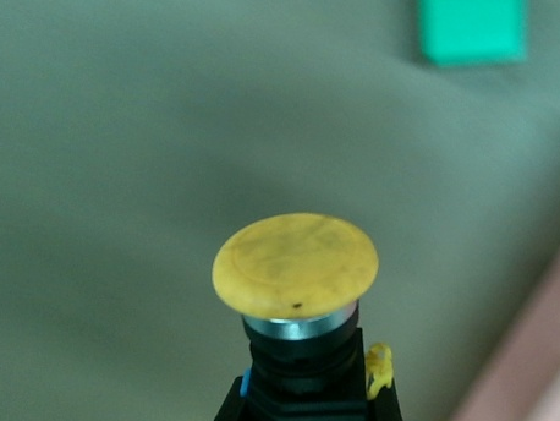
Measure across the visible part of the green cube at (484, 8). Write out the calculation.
Real size ≈ 5.4 cm
Opposite edges: (420, 12), (525, 6)
Apparent size = sqrt((525 - 420)^2 + (12 - 6)^2) = 105 px
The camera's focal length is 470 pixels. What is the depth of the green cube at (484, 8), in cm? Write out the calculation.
Depth = focal length * real size / apparent size = 470 * 5.4 / 105 = 24.2 cm
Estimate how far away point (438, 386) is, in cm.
35.6
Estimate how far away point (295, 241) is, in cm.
11.6
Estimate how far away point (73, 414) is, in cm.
40.7
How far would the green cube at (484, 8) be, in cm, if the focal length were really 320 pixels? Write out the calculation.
Depth = focal length * real size / apparent size = 320 * 5.4 / 105 = 16.5 cm
